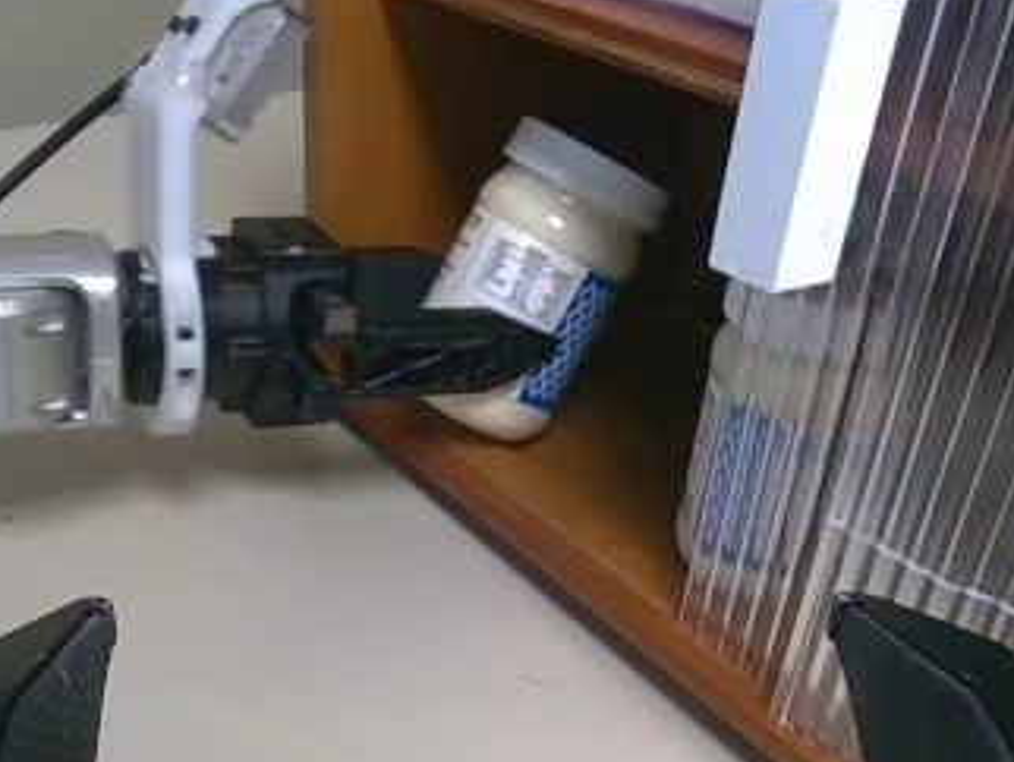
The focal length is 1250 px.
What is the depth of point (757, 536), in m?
0.303
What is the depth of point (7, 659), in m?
0.092
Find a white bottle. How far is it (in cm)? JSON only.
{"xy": [555, 231], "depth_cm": 36.4}
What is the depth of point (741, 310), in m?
0.289
